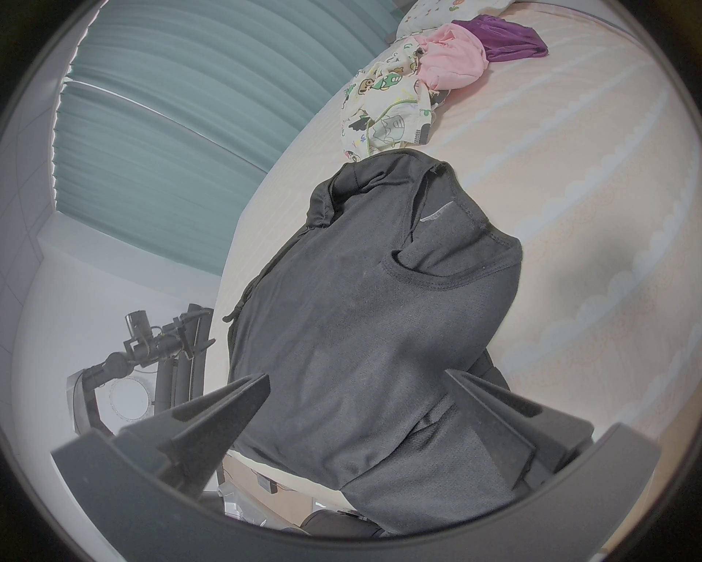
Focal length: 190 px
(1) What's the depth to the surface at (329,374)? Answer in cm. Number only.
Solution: 19
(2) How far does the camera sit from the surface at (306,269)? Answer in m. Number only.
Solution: 0.29
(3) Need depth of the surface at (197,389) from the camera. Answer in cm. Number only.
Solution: 147
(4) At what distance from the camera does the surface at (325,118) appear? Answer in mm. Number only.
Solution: 638
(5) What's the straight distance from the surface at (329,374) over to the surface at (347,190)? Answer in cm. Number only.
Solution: 24
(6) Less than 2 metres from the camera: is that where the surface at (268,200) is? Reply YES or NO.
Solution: YES.
